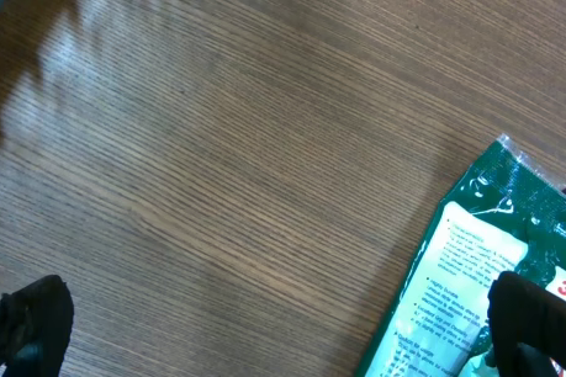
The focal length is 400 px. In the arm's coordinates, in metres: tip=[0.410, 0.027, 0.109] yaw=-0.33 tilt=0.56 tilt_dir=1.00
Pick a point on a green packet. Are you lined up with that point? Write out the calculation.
Green packet: pixel (514, 223)
Where the gripper would land: (246, 238)
Gap right in the image ≈ 0.153 m
Gap up in the image ≈ 0.009 m
Image right, in the arm's axes = (cos(yaw), sin(yaw)) = (cos(-0.33), sin(-0.33)) = (0.946, -0.324)
Image up, in the arm's axes = (-sin(yaw), cos(yaw)) = (0.324, 0.946)
Move = gap right * image right + gap up * image up = 0.153 * (0.946, -0.324) + 0.009 * (0.324, 0.946) = (0.148, -0.041) m
Goal = tip + move = (0.410, 0.027) + (0.148, -0.041) = (0.558, -0.014) m
Length of the move = sqrt(0.148^2 + (-0.041)^2) = 0.154 m
Lined up (within 0.02 m)? 0.154 >= 0.02, so no
